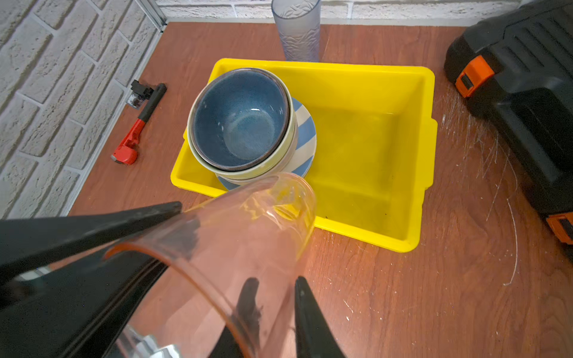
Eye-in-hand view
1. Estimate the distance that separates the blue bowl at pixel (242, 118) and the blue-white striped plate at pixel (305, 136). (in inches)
4.4 in
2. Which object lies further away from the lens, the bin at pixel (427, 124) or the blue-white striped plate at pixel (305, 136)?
the blue-white striped plate
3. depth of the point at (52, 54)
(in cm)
48.3 cm
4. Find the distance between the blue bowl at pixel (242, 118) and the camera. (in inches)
12.5 in
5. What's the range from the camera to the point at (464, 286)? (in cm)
28.4 cm
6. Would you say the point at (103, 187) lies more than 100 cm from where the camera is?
no
